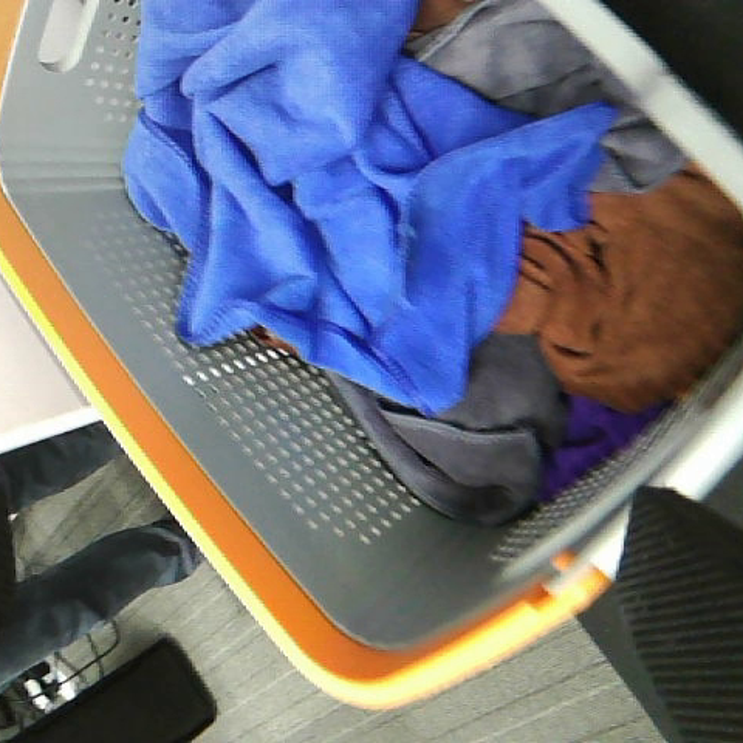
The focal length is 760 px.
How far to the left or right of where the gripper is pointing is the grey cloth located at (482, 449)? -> 8.5 cm to the right
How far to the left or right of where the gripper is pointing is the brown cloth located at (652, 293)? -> 15.9 cm to the right
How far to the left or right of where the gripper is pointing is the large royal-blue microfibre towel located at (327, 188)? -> 0.7 cm to the right
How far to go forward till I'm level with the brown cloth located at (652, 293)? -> 24.4 cm
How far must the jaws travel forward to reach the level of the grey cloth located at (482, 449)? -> 24.4 cm
